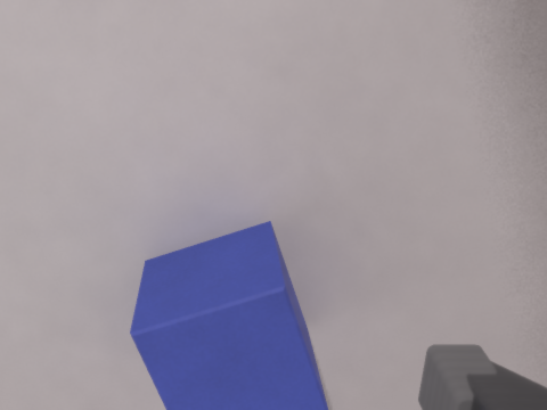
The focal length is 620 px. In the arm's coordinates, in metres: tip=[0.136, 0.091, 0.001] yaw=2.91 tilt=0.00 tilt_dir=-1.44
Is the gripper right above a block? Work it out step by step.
Block: at (226, 327)
Going straight down, the gripper lands at: (206, 230)
Gap right in the image ≈ 0.005 m
Gap up in the image ≈ -0.007 m
Image right, in the arm's axes = (cos(yaw), sin(yaw)) = (cos(2.91), sin(2.91)) = (-0.973, 0.230)
Image up, in the arm's axes = (-sin(yaw), cos(yaw)) = (-0.230, -0.973)
Move = gap right × image right + gap up × image up = 0.005 × (-0.973, 0.230) + (-0.007) × (-0.230, -0.973) = (-0.003, 0.008) m
Target = tip + move = (0.136, 0.091) + (-0.003, 0.008) = (0.133, 0.099) m
Length of the move = √((-0.003)² + 0.008²) = 0.009 m
Lined up (within 0.02 m)? 0.009 < 0.02, so yes
